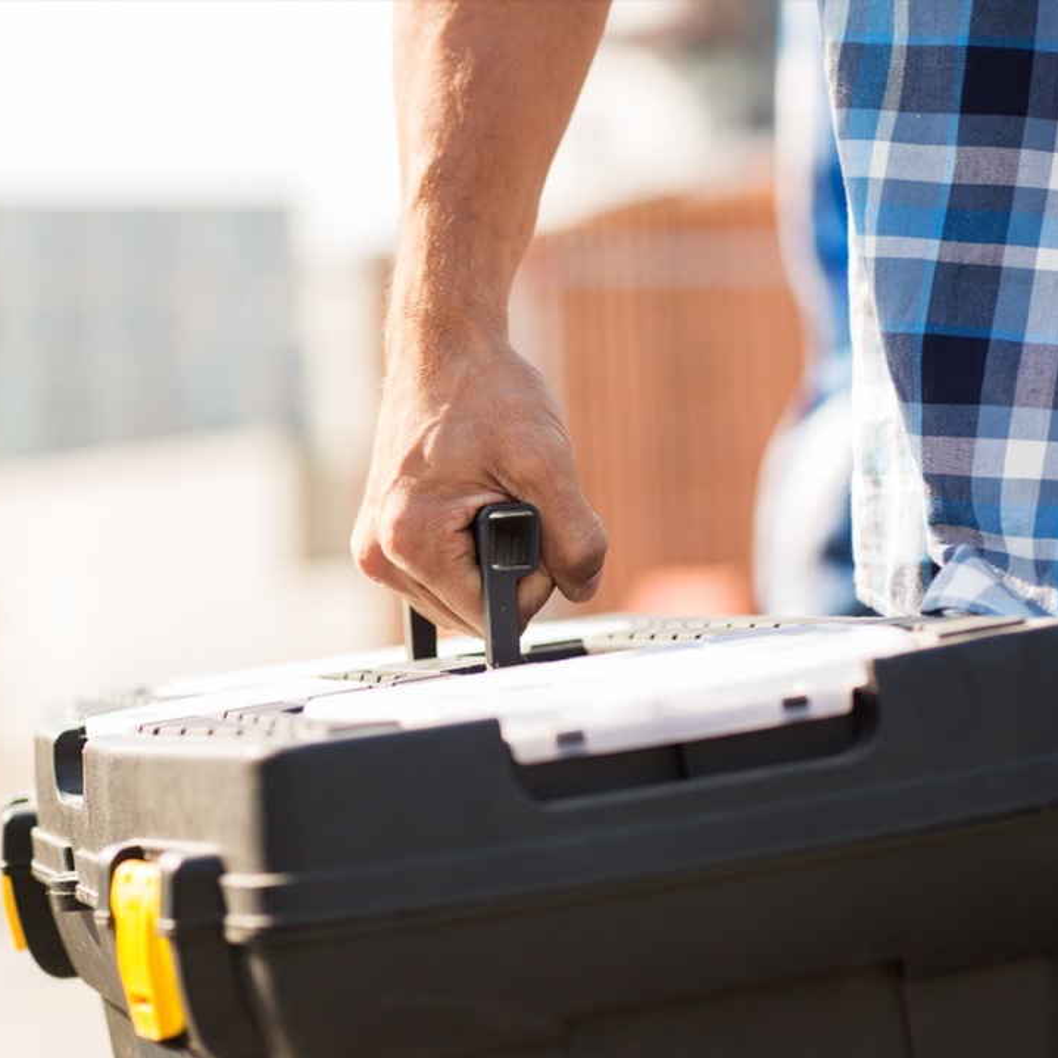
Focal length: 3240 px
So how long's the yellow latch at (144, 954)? Roughly 5.8 centimetres.
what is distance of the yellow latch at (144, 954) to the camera Approximately 102.0 centimetres.
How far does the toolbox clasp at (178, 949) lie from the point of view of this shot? Roughly 99.6 centimetres.
